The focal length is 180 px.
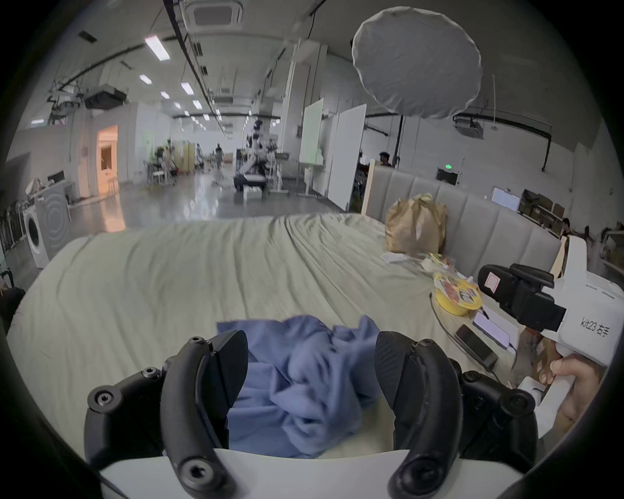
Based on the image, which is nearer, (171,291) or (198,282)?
(171,291)

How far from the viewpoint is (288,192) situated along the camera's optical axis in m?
3.839

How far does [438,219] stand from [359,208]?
9.061 ft

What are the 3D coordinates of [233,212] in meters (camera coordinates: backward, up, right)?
(-2.529, 0.556, -1.159)

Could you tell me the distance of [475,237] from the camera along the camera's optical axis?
1.903ft

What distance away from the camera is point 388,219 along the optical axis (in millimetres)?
766

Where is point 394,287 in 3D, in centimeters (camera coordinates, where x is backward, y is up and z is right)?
(-53.8, -11.8, 25.7)

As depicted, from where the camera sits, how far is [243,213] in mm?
2518

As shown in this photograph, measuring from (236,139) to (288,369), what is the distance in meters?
7.248

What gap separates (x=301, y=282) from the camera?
51.2 centimetres

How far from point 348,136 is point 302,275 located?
2928mm

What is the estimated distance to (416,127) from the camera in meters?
6.466

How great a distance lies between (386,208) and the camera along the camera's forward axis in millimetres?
1037

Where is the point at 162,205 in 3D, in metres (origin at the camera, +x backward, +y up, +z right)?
(-2.617, 0.821, -2.753)

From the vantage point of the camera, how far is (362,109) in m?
2.163

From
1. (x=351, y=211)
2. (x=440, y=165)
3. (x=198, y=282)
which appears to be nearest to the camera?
(x=198, y=282)

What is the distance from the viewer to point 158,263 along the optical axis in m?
0.463

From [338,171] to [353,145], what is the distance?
622 mm

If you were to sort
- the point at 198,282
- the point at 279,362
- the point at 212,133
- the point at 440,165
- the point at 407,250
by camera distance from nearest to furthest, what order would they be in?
the point at 279,362 < the point at 198,282 < the point at 407,250 < the point at 212,133 < the point at 440,165

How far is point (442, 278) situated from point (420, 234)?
0.790 ft

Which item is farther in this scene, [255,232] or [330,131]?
[330,131]

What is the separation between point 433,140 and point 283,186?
6.862m

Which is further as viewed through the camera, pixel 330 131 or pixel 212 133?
pixel 212 133
